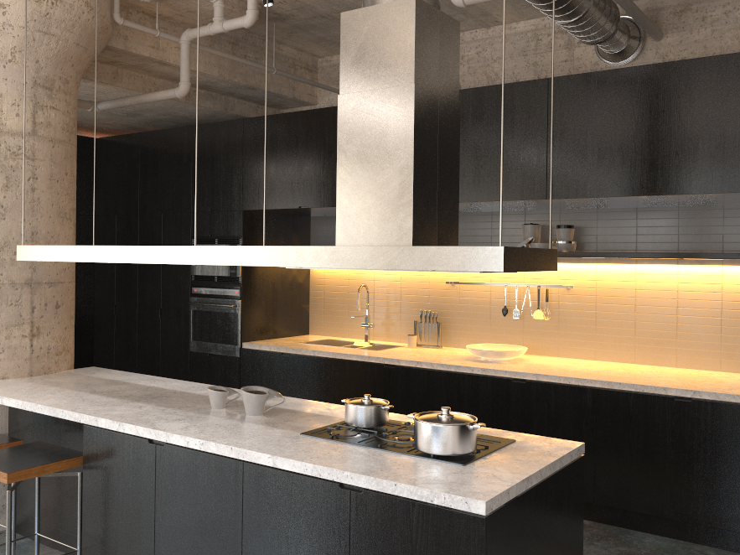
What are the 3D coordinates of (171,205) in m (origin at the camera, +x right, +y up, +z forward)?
(-1.98, 0.71, 7.36)

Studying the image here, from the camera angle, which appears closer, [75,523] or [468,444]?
[468,444]

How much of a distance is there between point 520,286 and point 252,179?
257 cm

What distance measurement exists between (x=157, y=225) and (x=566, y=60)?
4.20 metres

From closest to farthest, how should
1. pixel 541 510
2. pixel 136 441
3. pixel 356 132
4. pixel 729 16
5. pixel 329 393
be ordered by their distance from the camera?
pixel 541 510 → pixel 356 132 → pixel 136 441 → pixel 729 16 → pixel 329 393

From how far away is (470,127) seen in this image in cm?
550

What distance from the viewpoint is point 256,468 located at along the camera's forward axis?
3.02 meters

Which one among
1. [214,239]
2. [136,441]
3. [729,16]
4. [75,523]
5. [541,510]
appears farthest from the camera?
[214,239]

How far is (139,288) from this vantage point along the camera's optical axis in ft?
25.1

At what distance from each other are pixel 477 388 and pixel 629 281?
1.52m

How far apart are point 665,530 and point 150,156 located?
5.71m

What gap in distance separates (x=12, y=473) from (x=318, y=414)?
1.48 metres

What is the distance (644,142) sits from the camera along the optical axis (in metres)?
4.81

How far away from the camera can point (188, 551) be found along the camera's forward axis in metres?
3.25

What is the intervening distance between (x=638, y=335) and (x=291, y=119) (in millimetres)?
3391

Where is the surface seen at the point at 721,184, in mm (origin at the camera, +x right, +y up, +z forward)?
(2146, 571, 4562)

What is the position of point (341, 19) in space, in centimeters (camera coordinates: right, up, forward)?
(-12, 109, 312)

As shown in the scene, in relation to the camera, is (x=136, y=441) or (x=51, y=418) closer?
(x=136, y=441)

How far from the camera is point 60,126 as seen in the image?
4.91m

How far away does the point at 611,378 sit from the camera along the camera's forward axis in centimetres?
511

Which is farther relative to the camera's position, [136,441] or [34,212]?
[34,212]

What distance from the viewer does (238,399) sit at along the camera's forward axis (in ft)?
13.5

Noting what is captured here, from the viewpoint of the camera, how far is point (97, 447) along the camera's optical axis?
3613 millimetres
